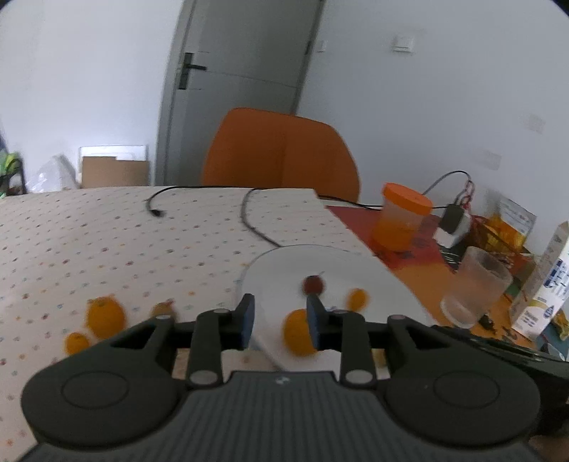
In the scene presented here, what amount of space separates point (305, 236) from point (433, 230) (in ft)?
1.41

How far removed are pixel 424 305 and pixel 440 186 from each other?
2.103 ft

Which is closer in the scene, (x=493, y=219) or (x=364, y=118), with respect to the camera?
(x=493, y=219)

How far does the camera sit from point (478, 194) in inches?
26.03

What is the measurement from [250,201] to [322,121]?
115.2 cm

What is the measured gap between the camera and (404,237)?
0.46m

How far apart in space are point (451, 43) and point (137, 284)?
1.16 m

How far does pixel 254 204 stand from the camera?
49.0 centimetres

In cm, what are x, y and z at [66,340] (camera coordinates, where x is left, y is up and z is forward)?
(18.1, -8.6, 15.3)

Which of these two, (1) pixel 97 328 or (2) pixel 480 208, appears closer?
(1) pixel 97 328

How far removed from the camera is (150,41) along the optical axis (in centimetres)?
106.8

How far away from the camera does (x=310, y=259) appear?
328 millimetres

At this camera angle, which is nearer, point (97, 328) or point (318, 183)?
point (97, 328)

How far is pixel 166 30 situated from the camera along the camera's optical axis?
106.5 cm

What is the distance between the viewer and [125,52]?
1.04 metres

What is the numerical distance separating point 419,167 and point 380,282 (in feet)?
2.50

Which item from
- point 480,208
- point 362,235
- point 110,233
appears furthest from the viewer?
point 480,208

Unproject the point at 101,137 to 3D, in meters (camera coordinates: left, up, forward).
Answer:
(1.110, 0.614, 1.254)

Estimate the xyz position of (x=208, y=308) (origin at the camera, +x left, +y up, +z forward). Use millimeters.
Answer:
(75, -71, 255)

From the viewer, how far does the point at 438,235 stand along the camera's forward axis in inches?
22.79

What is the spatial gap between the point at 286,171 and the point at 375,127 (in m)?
0.58

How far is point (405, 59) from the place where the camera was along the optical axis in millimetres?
838

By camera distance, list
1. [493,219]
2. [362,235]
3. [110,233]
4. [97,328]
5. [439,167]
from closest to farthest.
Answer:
[97,328], [110,233], [362,235], [493,219], [439,167]
